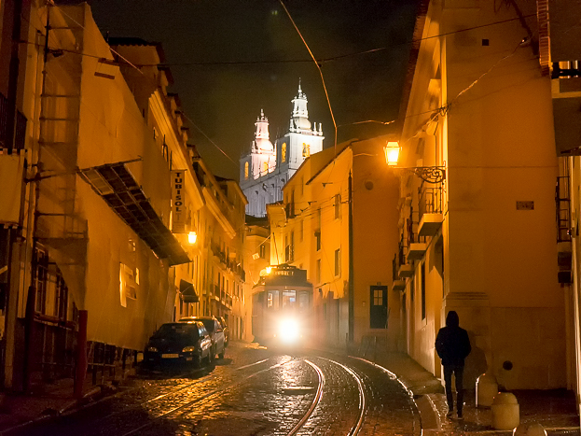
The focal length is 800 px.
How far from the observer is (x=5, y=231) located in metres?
14.8

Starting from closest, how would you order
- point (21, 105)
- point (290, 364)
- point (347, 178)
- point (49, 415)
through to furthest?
point (49, 415) → point (21, 105) → point (290, 364) → point (347, 178)

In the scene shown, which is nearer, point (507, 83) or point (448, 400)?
point (448, 400)

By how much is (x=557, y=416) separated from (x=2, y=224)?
32.6 feet

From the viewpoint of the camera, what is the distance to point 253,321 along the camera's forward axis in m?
69.4

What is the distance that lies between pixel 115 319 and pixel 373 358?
14.0 metres

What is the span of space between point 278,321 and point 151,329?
31.1 metres

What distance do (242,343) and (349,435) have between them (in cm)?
3813

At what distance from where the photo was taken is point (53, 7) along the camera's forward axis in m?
17.4

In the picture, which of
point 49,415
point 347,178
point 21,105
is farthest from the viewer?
point 347,178

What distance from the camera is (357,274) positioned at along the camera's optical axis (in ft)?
133

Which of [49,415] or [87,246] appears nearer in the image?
[49,415]

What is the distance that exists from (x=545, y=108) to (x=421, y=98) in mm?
7139

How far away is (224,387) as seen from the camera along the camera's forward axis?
59.2 ft

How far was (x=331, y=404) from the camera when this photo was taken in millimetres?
15293

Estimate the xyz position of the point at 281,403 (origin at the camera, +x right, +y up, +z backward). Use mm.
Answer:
(-177, -3530, -15257)

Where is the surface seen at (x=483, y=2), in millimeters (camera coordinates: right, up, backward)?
(4426, 4939, -18414)

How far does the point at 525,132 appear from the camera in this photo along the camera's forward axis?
18.3 metres

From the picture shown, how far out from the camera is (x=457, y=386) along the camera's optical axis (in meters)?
13.2

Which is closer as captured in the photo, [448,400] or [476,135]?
[448,400]

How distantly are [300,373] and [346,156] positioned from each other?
23.7m

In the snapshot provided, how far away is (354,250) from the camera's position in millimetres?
40830

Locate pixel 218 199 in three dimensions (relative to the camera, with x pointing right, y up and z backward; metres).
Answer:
(-4.91, 1.28, -54.85)
